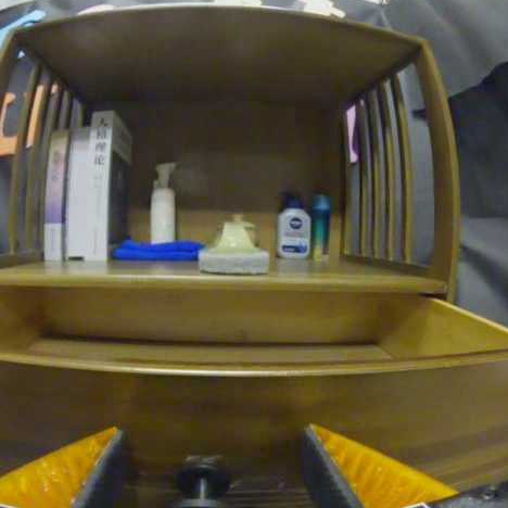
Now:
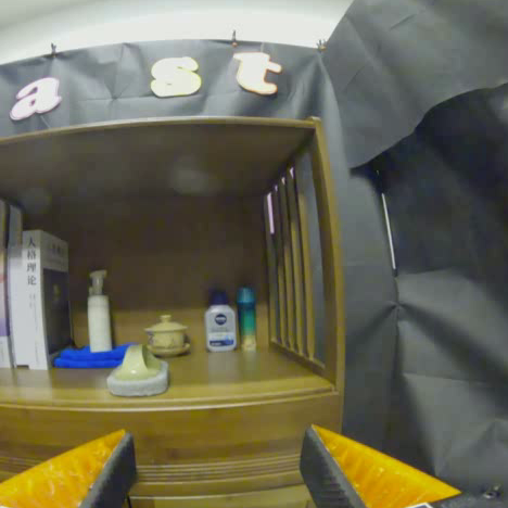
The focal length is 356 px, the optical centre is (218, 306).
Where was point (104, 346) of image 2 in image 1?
[169, 241]
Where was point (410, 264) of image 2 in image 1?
[470, 208]
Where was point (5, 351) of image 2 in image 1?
[57, 240]
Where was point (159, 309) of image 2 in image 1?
[227, 211]
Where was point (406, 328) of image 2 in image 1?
[464, 270]
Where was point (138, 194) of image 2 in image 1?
[215, 94]
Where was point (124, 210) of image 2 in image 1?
[197, 109]
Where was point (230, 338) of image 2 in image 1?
[304, 244]
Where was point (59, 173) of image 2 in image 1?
[142, 56]
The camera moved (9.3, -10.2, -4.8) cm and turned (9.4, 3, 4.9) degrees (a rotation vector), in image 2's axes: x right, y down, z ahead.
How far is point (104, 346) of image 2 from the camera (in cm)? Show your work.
Same point in image 1: (169, 241)
Lens distortion: too large to triangulate
Depth ≈ 67.5 cm
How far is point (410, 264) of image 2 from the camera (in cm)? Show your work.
Same point in image 1: (470, 208)
Lens distortion: too large to triangulate
Depth ≈ 95.0 cm
